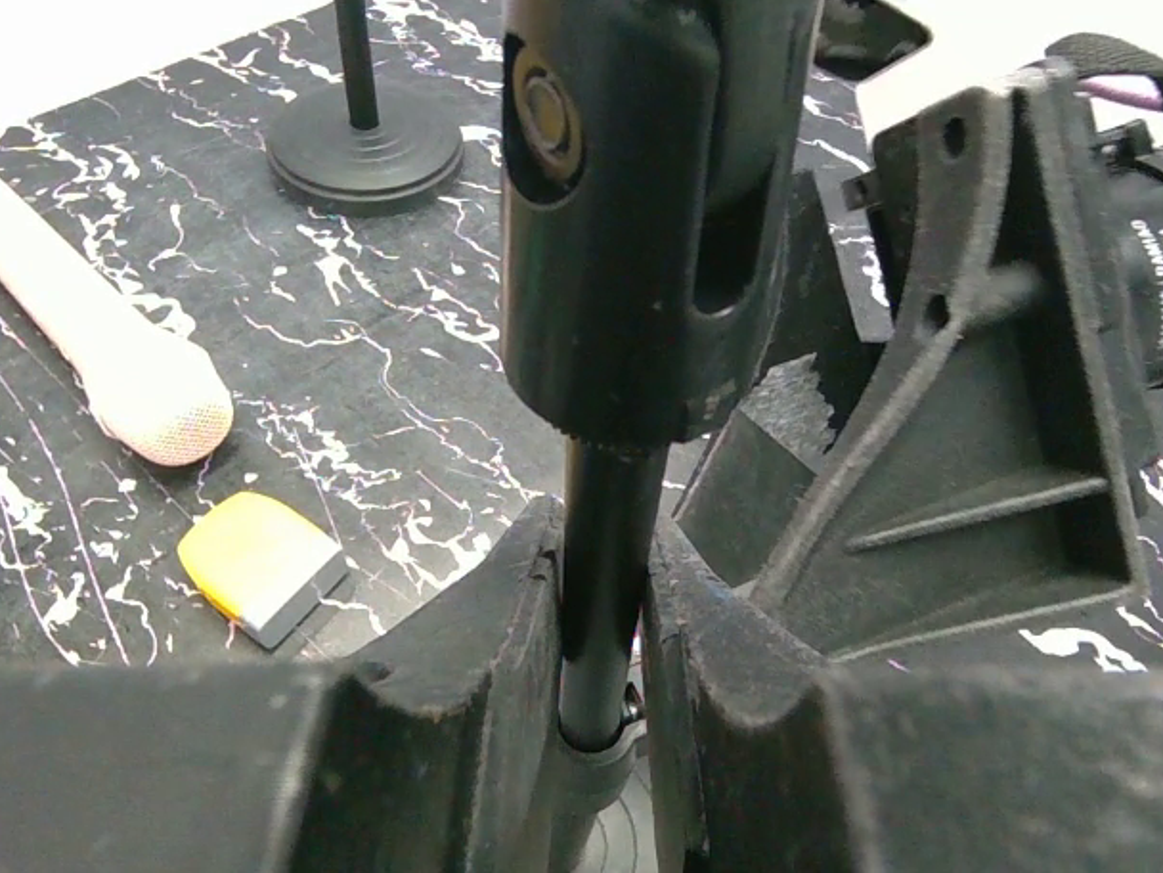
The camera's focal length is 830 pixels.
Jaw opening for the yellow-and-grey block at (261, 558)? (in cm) 5
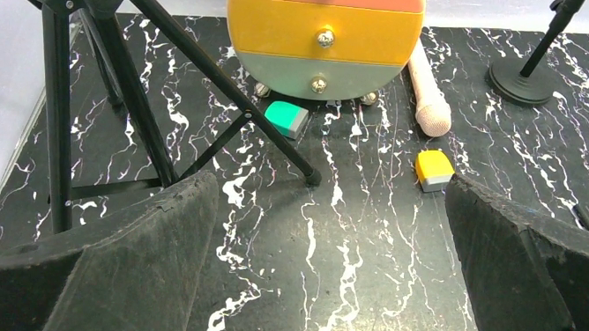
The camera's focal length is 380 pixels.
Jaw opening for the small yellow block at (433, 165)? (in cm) 5
